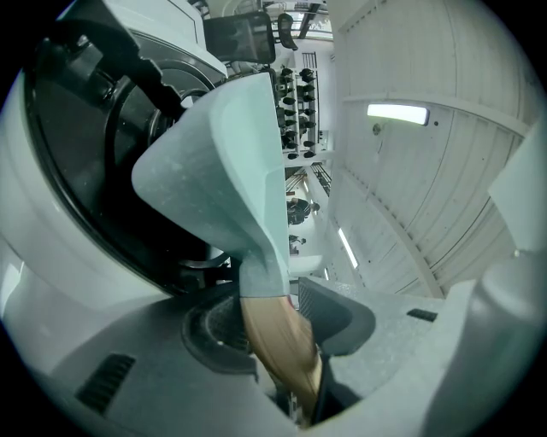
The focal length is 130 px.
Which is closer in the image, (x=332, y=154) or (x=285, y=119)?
(x=285, y=119)

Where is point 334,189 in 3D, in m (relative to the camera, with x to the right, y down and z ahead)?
(1.913, -0.899, 3.908)

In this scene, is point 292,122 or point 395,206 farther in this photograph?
point 292,122

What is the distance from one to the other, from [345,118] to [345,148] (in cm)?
80.9

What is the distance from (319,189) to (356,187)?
1.815m

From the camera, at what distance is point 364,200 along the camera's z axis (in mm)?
2389

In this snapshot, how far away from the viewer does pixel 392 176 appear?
1.698 m

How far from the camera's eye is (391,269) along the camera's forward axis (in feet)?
5.916

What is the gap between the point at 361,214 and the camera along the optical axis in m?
2.852

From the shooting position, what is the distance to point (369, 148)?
2144 mm

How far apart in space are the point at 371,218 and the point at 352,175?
1.277 metres

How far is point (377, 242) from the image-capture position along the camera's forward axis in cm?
227.0

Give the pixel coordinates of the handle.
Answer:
(278, 341)

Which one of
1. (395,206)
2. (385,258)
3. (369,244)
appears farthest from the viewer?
(369,244)

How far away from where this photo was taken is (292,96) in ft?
6.419

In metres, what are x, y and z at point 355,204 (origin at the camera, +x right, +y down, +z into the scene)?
(2.093, -0.327, 3.071)

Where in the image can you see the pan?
[230,162]

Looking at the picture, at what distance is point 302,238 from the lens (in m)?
4.771

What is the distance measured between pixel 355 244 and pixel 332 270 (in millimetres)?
2013
